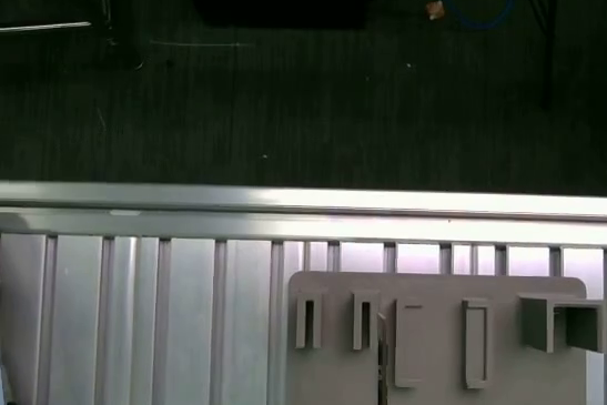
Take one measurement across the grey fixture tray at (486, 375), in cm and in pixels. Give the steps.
True size ≈ 20.5 cm
Edge pixels: (288, 386), (585, 393)
Size in pixels = √((585 − 288)² + (393 − 386)²) = 297 px
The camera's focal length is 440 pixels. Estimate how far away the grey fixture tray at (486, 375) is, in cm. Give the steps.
Depth = focal length × true size ÷ size in pixels = 440 × 20.5 ÷ 297 = 30.4 cm
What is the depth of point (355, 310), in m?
0.280
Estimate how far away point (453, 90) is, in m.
1.139
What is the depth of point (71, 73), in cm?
112.0
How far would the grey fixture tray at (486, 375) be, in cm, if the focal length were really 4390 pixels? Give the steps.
Depth = focal length × true size ÷ size in pixels = 4390 × 20.5 ÷ 297 = 303.0 cm
